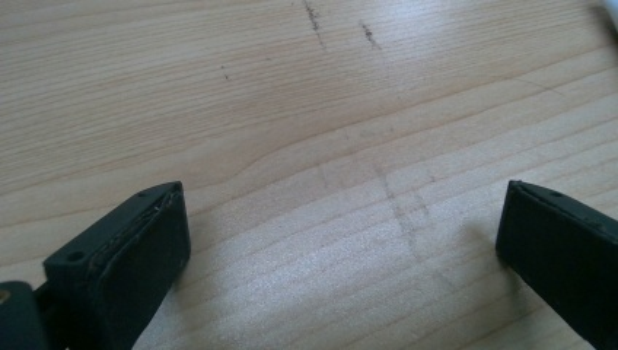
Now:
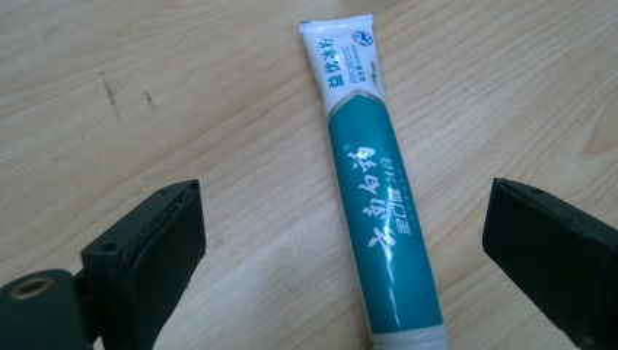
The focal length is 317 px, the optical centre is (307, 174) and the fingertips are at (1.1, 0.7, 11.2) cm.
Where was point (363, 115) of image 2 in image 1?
out of view
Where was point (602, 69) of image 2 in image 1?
out of view
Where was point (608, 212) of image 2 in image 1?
out of view
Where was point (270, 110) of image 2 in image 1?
[555, 86]
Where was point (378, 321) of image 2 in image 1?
out of view
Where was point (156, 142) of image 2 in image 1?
[380, 89]
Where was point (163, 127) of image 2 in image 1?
[390, 73]
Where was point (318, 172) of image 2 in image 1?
out of view
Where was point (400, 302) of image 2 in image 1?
out of view
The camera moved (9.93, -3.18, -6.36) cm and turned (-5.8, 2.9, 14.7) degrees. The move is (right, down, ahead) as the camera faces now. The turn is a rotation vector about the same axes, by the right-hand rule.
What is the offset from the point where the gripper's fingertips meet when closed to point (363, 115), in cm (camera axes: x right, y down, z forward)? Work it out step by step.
Same point in image 1: out of view, so can't triangulate
Depth: about 15.7 cm
Right of the camera = (x - centre x) * depth / focal length = (363 - 307) * 15.7 / 317 = 2.8 cm
Down from the camera = (y - centre y) * depth / focal length = (115 - 174) * 15.7 / 317 = -2.9 cm
Offset = (right, down, depth) - fingertips = (2.8, -2.9, 15.7) - (1.1, 0.7, 11.2) = (1.7, -3.6, 4.5) cm
If I closed now, would that point be between the fingertips? no
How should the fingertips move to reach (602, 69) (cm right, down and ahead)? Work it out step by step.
Same point in image 1: out of view, so can't triangulate
Depth: about 18.2 cm
Right of the camera: about 17.1 cm
Down from the camera: about -6.1 cm
Offset = (right, down, depth) - fingertips = (17.1, -6.1, 18.2) - (1.1, 0.7, 11.2) = (16.0, -6.8, 7.0) cm
If I closed now, would that point be between the fingertips? no
